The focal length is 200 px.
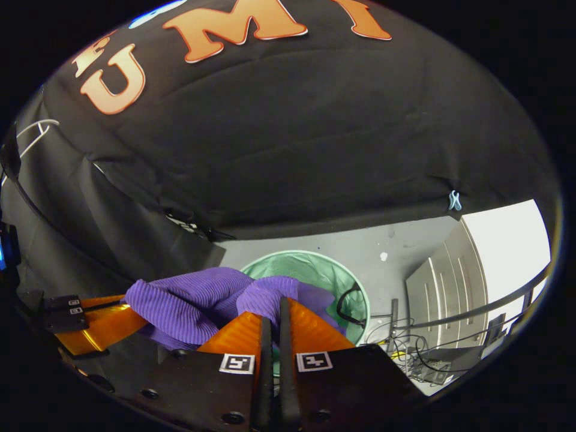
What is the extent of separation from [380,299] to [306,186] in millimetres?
826

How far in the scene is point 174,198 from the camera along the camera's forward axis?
939 mm

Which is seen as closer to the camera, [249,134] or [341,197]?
[249,134]

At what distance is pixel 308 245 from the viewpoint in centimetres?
133.1

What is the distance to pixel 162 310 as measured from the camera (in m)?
0.092

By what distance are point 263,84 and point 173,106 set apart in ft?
1.073

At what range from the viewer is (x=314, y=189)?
3.013 feet

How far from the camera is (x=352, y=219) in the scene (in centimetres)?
115.3

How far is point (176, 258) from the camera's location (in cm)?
99.7

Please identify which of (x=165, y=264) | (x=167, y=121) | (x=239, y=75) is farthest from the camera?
(x=165, y=264)

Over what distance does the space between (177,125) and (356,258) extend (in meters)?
1.242

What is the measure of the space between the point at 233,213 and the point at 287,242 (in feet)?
1.641

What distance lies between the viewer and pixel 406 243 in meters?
1.062

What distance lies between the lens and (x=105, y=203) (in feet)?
2.108

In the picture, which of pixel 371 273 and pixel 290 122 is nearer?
pixel 290 122

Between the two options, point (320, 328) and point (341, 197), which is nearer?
point (320, 328)

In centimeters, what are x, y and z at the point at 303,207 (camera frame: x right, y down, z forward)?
(8.7, -5.3, 103.6)

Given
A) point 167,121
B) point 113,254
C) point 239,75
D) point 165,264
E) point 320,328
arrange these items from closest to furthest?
point 320,328
point 239,75
point 167,121
point 113,254
point 165,264

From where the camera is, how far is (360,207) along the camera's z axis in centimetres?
104.9

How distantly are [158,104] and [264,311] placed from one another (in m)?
0.766

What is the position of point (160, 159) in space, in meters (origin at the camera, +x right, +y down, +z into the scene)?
(-0.560, -0.294, 0.687)

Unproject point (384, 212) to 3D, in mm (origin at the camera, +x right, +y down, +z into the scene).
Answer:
(603, -30, 1090)

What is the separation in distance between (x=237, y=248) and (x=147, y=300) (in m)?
1.348
